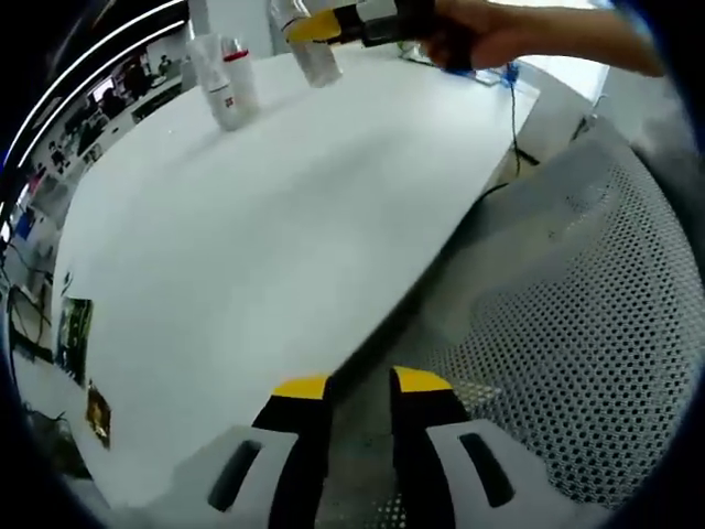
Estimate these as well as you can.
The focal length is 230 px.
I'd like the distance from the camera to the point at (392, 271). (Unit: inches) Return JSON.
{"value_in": 6.8}
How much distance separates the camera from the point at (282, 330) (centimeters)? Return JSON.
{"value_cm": 14.9}
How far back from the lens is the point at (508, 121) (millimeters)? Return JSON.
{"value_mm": 350}
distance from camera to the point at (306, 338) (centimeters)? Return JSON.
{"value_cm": 14.7}
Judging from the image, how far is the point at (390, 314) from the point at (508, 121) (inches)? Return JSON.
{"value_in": 19.3}
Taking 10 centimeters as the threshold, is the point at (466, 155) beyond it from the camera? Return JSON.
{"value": true}
